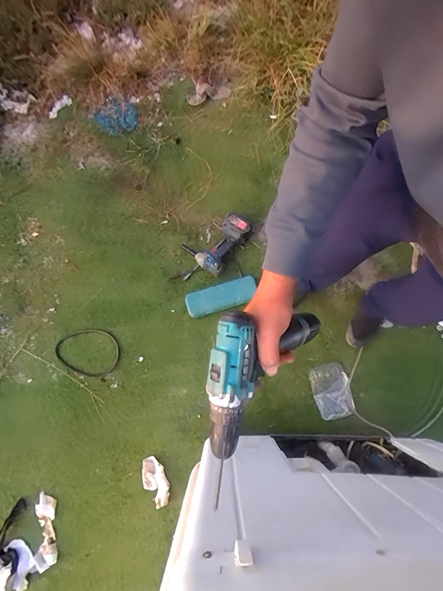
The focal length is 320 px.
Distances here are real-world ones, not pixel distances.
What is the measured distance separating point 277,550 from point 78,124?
1.777m

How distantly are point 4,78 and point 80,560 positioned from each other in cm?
218.7

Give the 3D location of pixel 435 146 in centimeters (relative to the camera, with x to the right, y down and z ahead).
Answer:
(17.4, -12.2, 26.3)

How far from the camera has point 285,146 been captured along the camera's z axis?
1461 mm

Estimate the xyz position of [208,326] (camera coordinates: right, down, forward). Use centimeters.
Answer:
(-5.4, 12.4, 129.9)

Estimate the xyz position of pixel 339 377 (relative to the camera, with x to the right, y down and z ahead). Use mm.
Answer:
(463, 322, 1264)

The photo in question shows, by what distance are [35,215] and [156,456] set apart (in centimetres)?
118.3

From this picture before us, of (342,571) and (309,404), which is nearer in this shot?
(342,571)

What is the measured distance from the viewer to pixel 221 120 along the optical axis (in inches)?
58.70

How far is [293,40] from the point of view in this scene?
1.425 meters

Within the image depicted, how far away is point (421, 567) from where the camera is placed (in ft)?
1.306

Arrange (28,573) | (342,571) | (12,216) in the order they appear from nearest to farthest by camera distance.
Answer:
(342,571) → (28,573) → (12,216)

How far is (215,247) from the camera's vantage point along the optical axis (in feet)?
4.650

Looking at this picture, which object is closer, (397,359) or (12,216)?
(397,359)

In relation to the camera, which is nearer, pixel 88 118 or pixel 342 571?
pixel 342 571

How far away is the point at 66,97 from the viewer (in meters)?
1.570

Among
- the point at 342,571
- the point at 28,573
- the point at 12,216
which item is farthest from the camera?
the point at 12,216

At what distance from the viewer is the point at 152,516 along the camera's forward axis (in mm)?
1174

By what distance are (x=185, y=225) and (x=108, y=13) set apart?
47.90 inches

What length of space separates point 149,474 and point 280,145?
1.466m

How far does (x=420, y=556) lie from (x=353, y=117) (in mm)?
556

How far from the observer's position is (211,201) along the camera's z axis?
143.5 cm

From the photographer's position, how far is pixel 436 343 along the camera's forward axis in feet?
4.329
